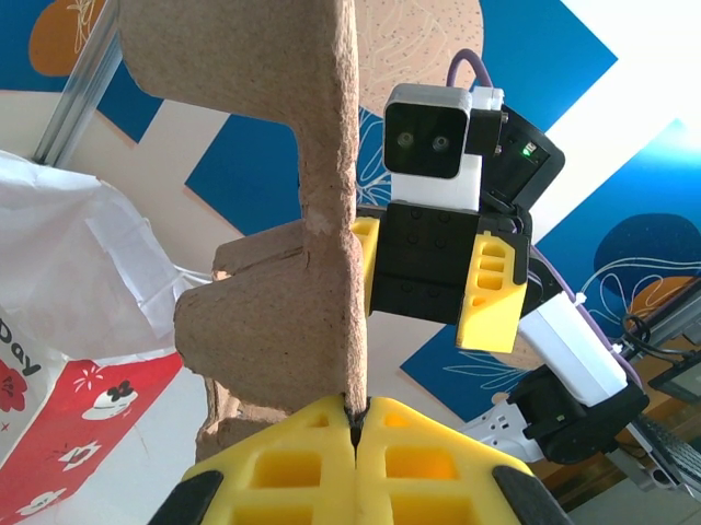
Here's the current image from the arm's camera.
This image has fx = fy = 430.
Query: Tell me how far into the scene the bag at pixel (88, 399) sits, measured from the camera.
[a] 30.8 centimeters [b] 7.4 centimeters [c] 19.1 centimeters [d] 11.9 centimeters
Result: [a] 30.8 centimeters
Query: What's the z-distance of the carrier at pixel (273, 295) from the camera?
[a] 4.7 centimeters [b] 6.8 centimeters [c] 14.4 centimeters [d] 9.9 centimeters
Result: [d] 9.9 centimeters
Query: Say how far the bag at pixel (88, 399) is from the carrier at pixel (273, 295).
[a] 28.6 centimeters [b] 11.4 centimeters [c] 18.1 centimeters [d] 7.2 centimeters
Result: [a] 28.6 centimeters
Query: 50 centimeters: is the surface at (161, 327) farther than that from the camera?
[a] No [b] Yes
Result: [a] No
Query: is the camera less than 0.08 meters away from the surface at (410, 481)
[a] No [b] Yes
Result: [b] Yes
